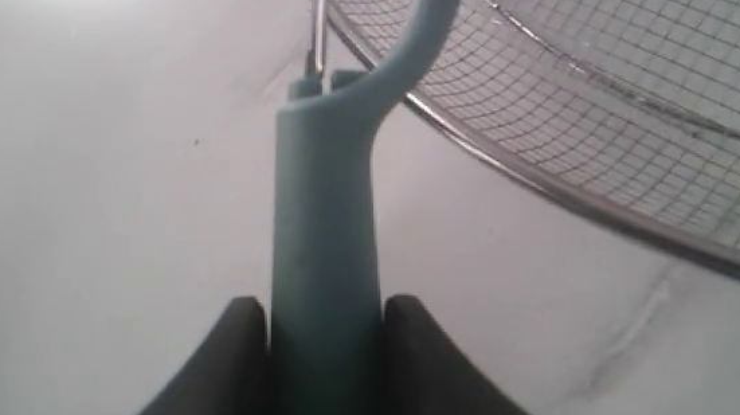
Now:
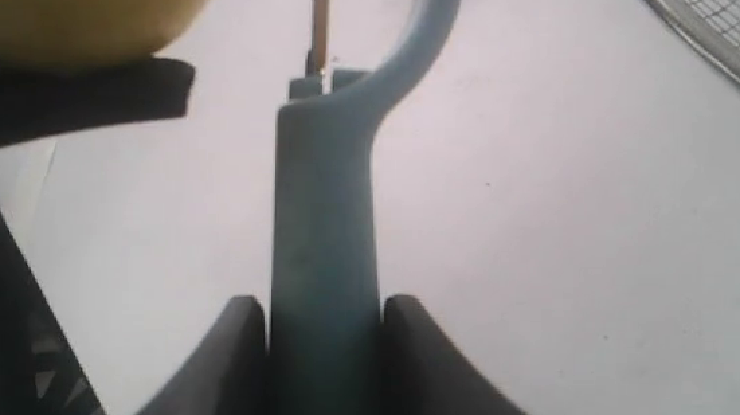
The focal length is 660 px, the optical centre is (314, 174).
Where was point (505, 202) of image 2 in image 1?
hidden
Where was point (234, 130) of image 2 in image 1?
[125, 219]
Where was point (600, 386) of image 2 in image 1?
hidden
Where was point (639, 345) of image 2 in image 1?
hidden
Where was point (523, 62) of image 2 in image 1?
hidden
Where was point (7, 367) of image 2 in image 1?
out of view
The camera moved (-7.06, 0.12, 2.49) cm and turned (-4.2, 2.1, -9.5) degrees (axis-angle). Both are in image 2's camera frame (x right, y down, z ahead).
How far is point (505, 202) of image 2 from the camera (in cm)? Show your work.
Same point in image 1: hidden, so can't triangulate
Depth by eye ≈ 24.4 cm
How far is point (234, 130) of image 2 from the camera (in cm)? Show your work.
Same point in image 1: (125, 219)
Lens distortion: small
Corrected for the turn = (125, 219) rotated by (4.2, -2.1, 9.5) degrees = (98, 137)
Shift in x = 98 - 234 = -136 px
Pixels from centre = 98 - 314 = -216 px
Depth = (focal length * move right - pixels from centre * move ahead) / shift = (660 * (-7.06) - (-216) * 2.49) / (-136) = (-4659.6 - (-537.84)) / (-136) = -4121.76 / (-136) = 30.3 cm
